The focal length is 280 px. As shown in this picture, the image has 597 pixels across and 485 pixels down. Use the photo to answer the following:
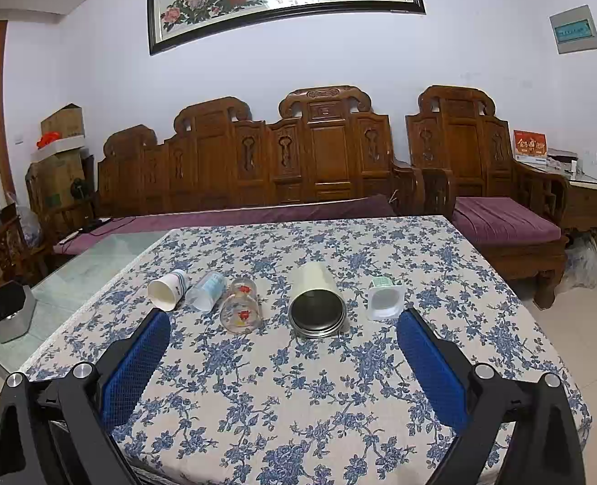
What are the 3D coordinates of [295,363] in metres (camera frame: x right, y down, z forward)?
(-0.003, 0.180, 0.390)

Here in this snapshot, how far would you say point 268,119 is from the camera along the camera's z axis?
1.54 m

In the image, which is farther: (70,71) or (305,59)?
(70,71)

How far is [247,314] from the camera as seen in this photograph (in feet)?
1.65

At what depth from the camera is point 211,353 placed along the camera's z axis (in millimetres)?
417

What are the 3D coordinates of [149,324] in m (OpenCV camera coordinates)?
(-0.057, 0.032, 0.094)

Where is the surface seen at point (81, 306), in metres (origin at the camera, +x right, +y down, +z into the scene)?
(-0.556, 0.171, 0.547)

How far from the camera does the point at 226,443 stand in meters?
0.27

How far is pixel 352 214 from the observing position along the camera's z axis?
4.248ft

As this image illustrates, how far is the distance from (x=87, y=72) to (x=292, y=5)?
1.75 metres

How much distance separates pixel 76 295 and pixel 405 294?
0.84 meters

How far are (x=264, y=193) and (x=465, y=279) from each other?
1.26 metres

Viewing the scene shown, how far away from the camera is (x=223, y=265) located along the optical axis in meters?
0.70

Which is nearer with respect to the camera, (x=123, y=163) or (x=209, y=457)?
(x=209, y=457)

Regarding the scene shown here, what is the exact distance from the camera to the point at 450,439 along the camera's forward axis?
0.23 m

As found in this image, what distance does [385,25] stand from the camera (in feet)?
3.99

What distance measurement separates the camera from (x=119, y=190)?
1.74 m

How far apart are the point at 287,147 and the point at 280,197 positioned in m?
0.29

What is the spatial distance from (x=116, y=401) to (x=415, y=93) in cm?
174.5

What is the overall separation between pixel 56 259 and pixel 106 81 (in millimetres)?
1406

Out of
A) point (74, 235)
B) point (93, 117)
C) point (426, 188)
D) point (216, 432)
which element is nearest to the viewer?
point (216, 432)

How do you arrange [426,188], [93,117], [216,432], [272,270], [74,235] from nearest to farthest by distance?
[216,432], [272,270], [426,188], [74,235], [93,117]

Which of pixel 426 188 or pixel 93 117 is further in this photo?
pixel 93 117
